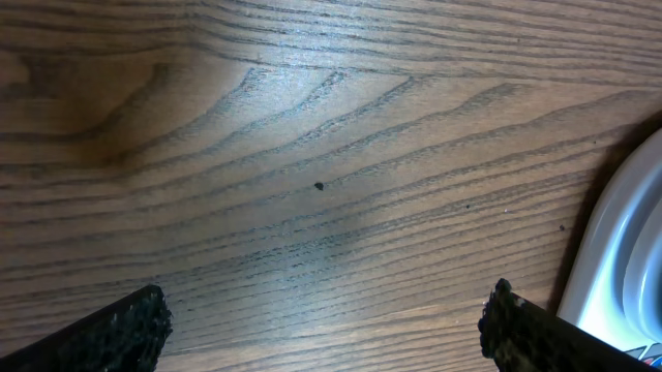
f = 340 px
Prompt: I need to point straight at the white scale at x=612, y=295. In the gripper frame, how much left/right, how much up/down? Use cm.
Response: Aligning the claw with the white scale at x=612, y=295 in gripper coordinates takes 17 centimeters right and 7 centimeters down.

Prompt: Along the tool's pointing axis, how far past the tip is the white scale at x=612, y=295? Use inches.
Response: Counting only the direction the gripper points, the white scale at x=612, y=295 is ahead of the jaw tips by 3 inches.

